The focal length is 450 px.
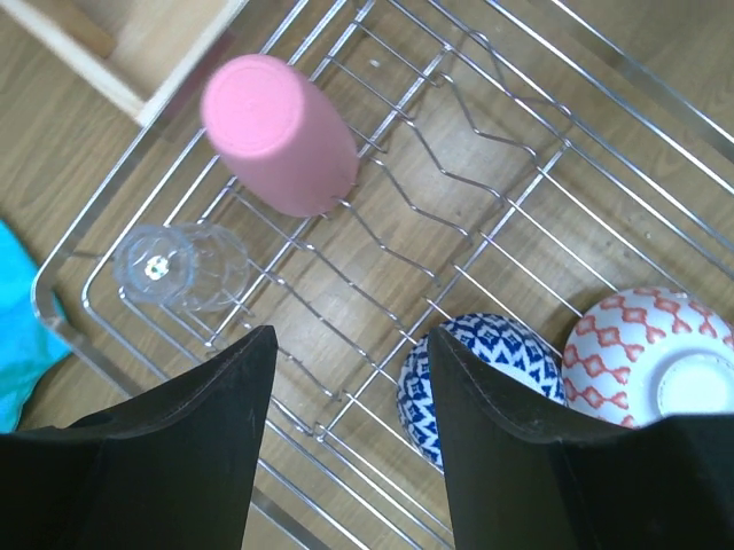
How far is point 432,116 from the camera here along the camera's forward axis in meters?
0.342

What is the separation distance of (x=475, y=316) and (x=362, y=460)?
0.148 metres

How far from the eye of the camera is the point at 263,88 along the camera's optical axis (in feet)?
0.705

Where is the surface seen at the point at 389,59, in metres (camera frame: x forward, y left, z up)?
(0.342, -0.015, 0.170)

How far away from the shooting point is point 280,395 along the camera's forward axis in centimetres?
35.7

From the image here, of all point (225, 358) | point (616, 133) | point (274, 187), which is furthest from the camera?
point (616, 133)

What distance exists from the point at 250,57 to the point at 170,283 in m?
0.134

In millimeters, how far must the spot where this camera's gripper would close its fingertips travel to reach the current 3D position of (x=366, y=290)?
201

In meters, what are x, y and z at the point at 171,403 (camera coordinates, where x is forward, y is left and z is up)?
(0.084, 0.037, -0.023)

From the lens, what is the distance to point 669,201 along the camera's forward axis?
33.1cm

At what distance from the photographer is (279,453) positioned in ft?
1.177

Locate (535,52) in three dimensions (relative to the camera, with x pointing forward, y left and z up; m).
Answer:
(0.335, -0.124, 0.172)

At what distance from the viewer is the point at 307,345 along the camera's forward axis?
13.95 inches

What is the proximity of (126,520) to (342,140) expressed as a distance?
0.798ft

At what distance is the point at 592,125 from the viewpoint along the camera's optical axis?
335mm

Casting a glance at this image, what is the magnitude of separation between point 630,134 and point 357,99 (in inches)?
8.16

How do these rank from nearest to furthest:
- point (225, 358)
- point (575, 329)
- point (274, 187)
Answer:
point (225, 358), point (274, 187), point (575, 329)

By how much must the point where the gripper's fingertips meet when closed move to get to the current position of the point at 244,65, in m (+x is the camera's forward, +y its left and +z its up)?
(0.066, 0.054, 0.123)

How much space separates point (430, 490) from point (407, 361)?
0.389ft

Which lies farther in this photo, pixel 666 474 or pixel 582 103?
pixel 582 103

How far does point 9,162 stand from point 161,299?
0.754 feet

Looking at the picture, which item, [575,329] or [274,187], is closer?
[274,187]

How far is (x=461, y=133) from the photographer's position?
1.118 ft

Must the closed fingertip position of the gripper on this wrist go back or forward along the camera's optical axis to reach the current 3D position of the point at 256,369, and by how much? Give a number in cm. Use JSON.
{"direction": "back", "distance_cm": 2.5}

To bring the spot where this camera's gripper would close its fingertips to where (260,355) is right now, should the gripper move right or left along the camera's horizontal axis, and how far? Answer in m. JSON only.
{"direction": "left", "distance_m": 0.025}

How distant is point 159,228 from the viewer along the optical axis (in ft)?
0.850

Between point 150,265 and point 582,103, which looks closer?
point 150,265
